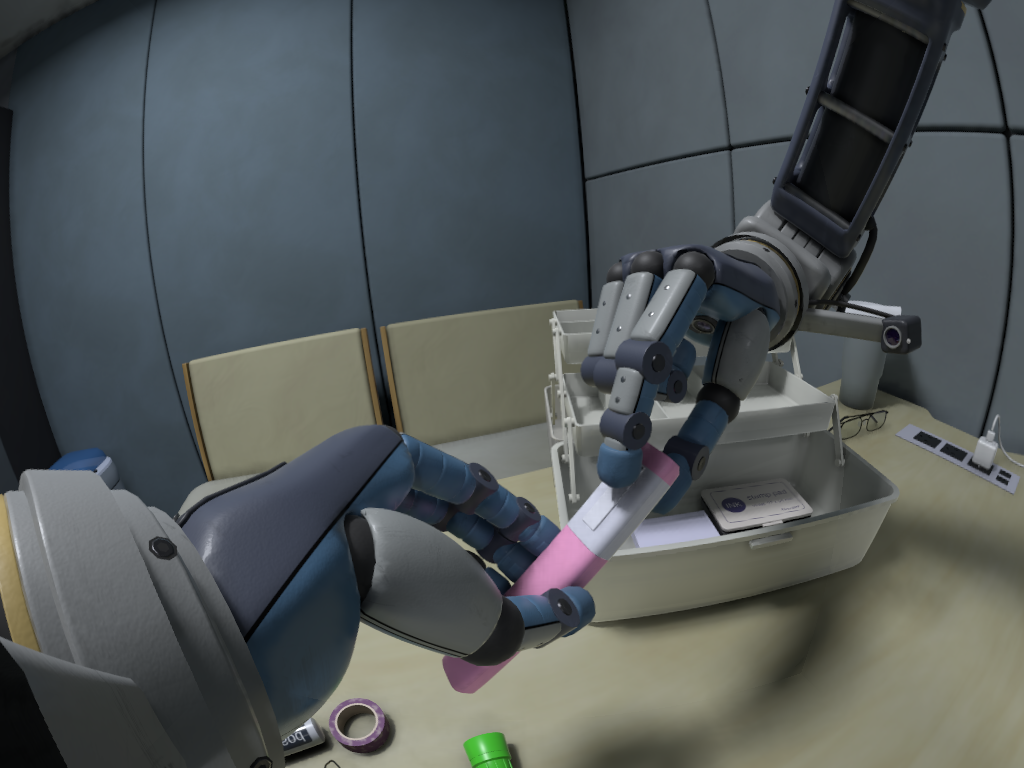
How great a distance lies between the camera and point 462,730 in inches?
7.94

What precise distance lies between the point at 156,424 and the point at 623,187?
2014 mm

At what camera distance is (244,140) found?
1144 millimetres

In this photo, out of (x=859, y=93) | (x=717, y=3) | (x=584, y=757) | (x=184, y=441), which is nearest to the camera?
(x=859, y=93)

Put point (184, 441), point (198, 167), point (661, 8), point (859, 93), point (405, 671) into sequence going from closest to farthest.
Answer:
point (859, 93) < point (405, 671) < point (661, 8) < point (198, 167) < point (184, 441)

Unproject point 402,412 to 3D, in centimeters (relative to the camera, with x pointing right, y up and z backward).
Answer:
(-35.6, -9.3, -135.9)

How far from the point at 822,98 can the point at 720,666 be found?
0.354 metres

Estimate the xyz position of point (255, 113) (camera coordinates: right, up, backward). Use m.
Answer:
(-0.918, 0.968, -1.123)

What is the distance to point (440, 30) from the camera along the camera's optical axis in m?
1.222

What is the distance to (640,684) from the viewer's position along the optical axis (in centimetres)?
22.3

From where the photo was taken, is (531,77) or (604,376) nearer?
(604,376)

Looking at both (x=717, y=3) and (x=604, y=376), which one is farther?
(x=717, y=3)

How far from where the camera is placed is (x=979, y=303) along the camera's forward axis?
0.383 meters

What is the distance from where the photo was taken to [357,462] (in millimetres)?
91

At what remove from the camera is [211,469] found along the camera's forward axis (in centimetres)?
120.6

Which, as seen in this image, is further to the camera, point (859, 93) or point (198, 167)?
point (198, 167)

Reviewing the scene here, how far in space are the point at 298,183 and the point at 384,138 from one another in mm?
345

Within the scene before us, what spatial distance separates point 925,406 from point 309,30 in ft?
6.851

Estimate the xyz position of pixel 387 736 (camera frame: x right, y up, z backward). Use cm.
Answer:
(-7.7, -21.8, -19.4)

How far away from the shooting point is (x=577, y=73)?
1.404 m

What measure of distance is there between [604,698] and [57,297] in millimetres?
2137

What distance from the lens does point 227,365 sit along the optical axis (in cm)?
118.7

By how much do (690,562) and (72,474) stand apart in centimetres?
30.0
